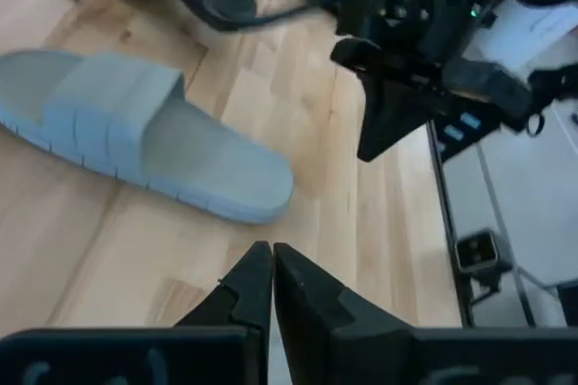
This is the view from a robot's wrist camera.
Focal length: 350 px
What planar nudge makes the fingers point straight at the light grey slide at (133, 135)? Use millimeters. left 88 and up 11
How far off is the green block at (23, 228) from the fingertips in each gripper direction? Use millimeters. Not found.
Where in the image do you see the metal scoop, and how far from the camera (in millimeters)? Not in this picture.
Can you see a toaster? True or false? False.
